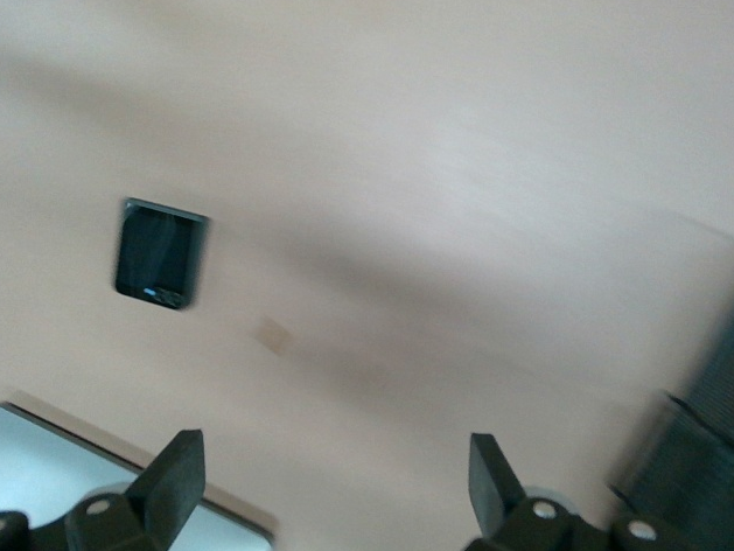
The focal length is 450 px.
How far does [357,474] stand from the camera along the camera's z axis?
0.39 m

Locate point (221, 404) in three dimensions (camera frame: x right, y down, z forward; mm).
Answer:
(-131, 116, 404)

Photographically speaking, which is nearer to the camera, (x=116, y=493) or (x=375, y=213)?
(x=116, y=493)

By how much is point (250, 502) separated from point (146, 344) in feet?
0.57

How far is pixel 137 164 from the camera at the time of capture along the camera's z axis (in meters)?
0.39

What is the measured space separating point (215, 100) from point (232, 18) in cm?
6.5

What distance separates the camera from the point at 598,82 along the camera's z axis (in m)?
0.33

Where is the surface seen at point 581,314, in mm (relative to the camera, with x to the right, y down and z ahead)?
(167, 30, 347)

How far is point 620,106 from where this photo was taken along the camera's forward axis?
32.5 centimetres

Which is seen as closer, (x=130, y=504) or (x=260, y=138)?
(x=130, y=504)

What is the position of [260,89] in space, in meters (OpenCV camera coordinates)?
(-0.085, -0.149, 0.362)

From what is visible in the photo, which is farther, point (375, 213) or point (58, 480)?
point (58, 480)

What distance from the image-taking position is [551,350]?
35.4 cm

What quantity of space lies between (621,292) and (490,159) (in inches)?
5.61

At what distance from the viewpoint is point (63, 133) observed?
1.287 ft

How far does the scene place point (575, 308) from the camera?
34.7 cm

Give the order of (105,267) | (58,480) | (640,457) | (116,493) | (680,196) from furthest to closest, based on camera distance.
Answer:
(58,480)
(105,267)
(640,457)
(680,196)
(116,493)

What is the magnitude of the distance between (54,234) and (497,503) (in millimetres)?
440

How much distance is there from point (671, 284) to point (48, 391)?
552mm

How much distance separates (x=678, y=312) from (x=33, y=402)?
574mm

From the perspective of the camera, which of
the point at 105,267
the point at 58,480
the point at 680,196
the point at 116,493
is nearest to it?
the point at 116,493

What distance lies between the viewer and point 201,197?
1.253 feet

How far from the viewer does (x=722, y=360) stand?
0.32 metres
